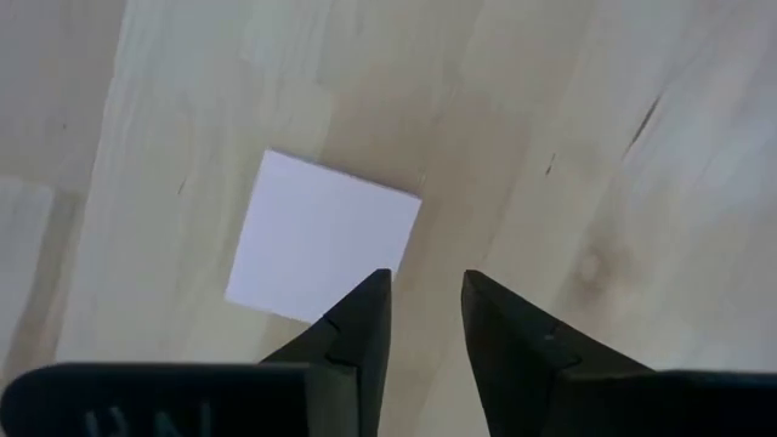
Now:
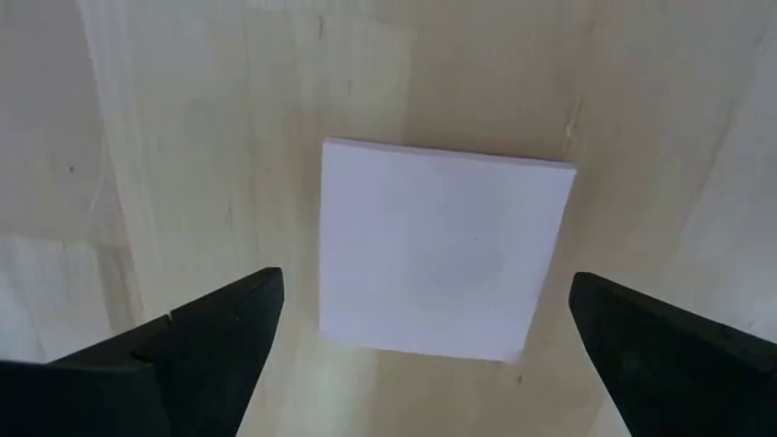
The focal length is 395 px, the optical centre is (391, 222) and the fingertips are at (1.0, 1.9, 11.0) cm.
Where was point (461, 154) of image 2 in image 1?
[354, 178]
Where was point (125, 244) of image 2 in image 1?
[85, 195]
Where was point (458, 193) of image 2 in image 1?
[348, 203]
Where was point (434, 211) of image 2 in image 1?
[331, 213]
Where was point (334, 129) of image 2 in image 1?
[275, 144]
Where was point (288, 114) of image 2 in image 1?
[246, 128]
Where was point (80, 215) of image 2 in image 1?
[55, 163]
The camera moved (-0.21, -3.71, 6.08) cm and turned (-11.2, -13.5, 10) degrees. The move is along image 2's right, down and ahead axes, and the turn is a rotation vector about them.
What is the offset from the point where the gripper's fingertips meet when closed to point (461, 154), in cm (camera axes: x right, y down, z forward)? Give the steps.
In image 1: (354, 178)
Lens distortion: small
Corrected for the turn = (354, 178) rotated by (11.2, 13.5, -10) degrees = (433, 96)
Disparity in y = 96 - 154 = -58 px
Pixels from centre = 96 - 222 = -126 px
Depth = (focal length · move down - pixels from centre · move ahead) / disparity = (395 · (-3.71) - (-126) · 6.08) / (-58) = (-1465.45 - (-766.08)) / (-58) = -699.37 / (-58) = 12.1 cm
Right of the camera = (x - centre x) · depth / focal length = (461 - 391) · 12.1 / 395 = 2.1 cm
Down from the camera = (y - centre y) · depth / focal length = (154 - 222) · 12.1 / 395 = -2.1 cm
From the fingertips = (right, down, depth) - fingertips = (2.1, -2.1, 12.1) - (1.0, 1.9, 11.0) = (1.1, -4.0, 1.1) cm
Is that point where the fingertips would close? no
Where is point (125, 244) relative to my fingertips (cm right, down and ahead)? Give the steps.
In image 1: (85, 195)
Lens distortion: small
Corrected for the turn = (85, 195) rotated by (11.2, 13.5, -10) degrees = (202, 165)
Disparity in y = 165 - 244 = -79 px
Pixels from centre = 165 - 222 = -57 px
Depth = (focal length · move down - pixels from centre · move ahead) / disparity = (395 · (-3.71) - (-57) · 6.08) / (-79) = (-1465.45 - (-346.56)) / (-79) = -1118.89 / (-79) = 14.2 cm
Right of the camera = (x - centre x) · depth / focal length = (125 - 391) · 14.2 / 395 = -9.6 cm
Down from the camera = (y - centre y) · depth / focal length = (244 - 222) · 14.2 / 395 = 0.8 cm
From the fingertips = (right, down, depth) - fingertips = (-9.6, 0.8, 14.2) - (1.0, 1.9, 11.0) = (-10.6, -1.1, 3.2) cm
Is that point where the fingertips would close? no
